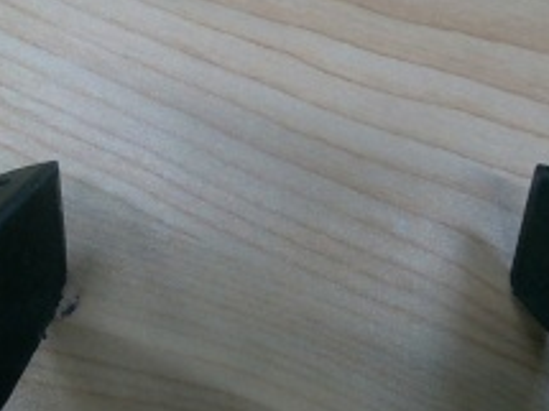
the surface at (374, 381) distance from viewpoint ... 9.7 cm
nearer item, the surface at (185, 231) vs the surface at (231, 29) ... the surface at (185, 231)
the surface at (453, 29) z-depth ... 12.9 cm
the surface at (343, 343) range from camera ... 9.9 cm
